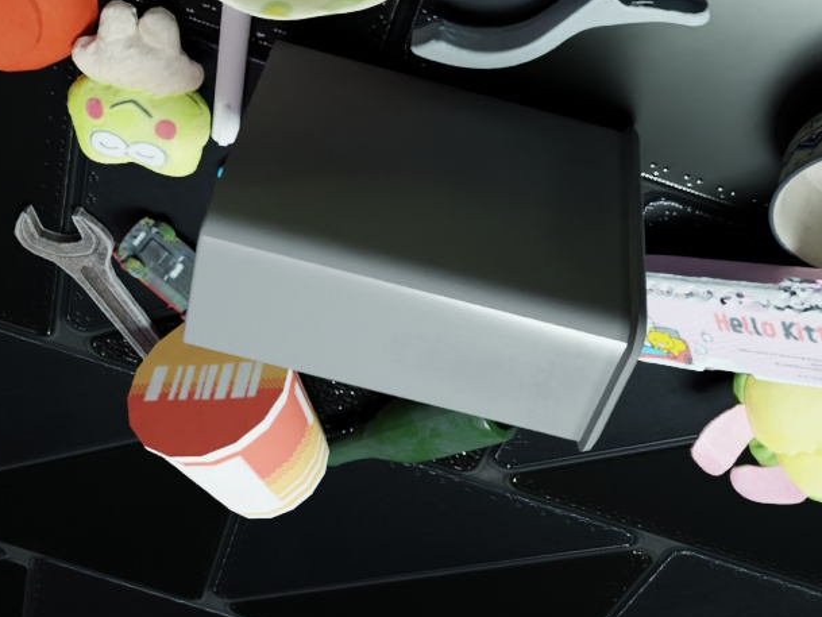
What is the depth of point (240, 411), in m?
0.865
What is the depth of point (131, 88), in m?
0.734
